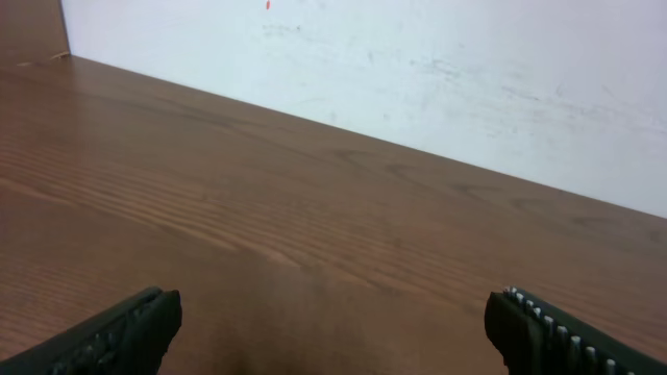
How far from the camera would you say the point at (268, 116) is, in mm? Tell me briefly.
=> The point at (268, 116) has a depth from the camera of 584 millimeters.
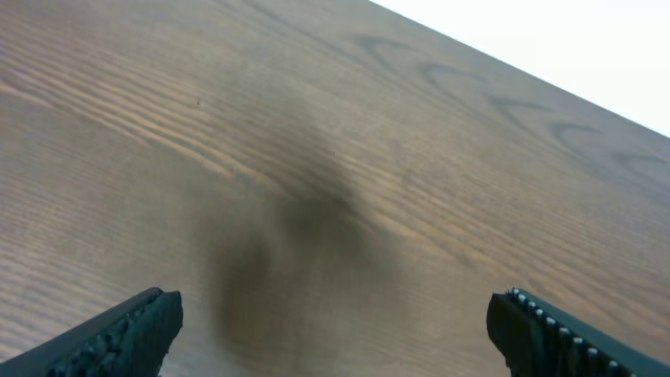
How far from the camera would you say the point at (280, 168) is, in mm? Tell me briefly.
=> The point at (280, 168) has a depth from the camera of 318 millimeters.
